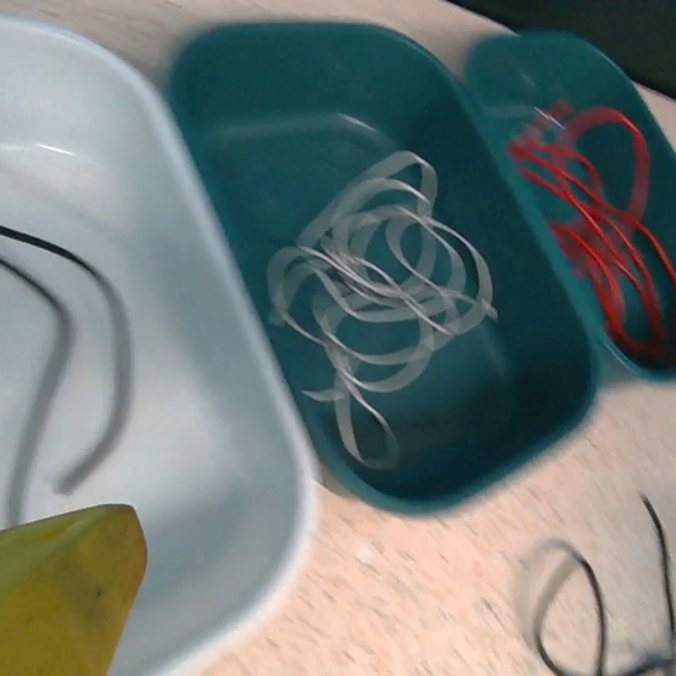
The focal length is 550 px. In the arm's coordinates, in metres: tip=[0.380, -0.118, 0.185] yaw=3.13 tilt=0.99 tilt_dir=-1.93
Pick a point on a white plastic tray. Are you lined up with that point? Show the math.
White plastic tray: pixel (211, 423)
Where the gripper would land if lowered straight down: (254, 563)
Error right in the picture ≈ -0.018 m
Error up in the picture ≈ 0.060 m
Picture right, in the arm's axes = (cos(yaw), sin(yaw)) = (cos(3.13), sin(3.13)) = (-1.000, 0.012)
Picture up, in the arm's axes = (-sin(yaw), cos(yaw)) = (-0.012, -1.000)
Move = error right × picture right + error up × picture up = -0.018 × (-1.000, 0.012) + 0.060 × (-0.012, -1.000) = (0.017, -0.060) m
New position = tip + move = (0.380, -0.118) + (0.017, -0.060) = (0.397, -0.178) m
Distance to move = √(0.017² + (-0.060)²) = 0.062 m
Lined up (within 0.02 m)? 0.062 ≥ 0.02, so no
